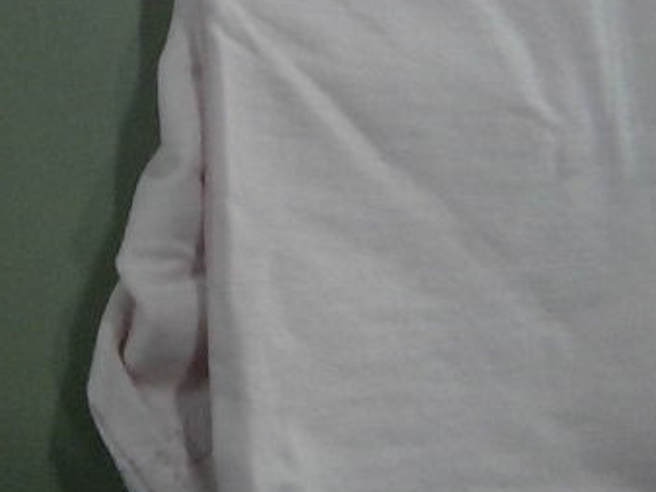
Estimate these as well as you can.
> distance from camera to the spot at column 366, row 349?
The z-distance from the camera to the spot at column 366, row 349 is 0.184 metres.
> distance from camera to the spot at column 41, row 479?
The z-distance from the camera to the spot at column 41, row 479 is 0.169 metres.
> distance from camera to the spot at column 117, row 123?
The z-distance from the camera to the spot at column 117, row 123 is 0.182 metres.
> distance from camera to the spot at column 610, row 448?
The z-distance from the camera to the spot at column 610, row 448 is 0.193 metres.
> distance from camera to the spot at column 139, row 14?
The z-distance from the camera to the spot at column 139, row 14 is 0.186 metres.
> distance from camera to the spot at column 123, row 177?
The z-distance from the camera to the spot at column 123, row 177 is 0.180 metres.
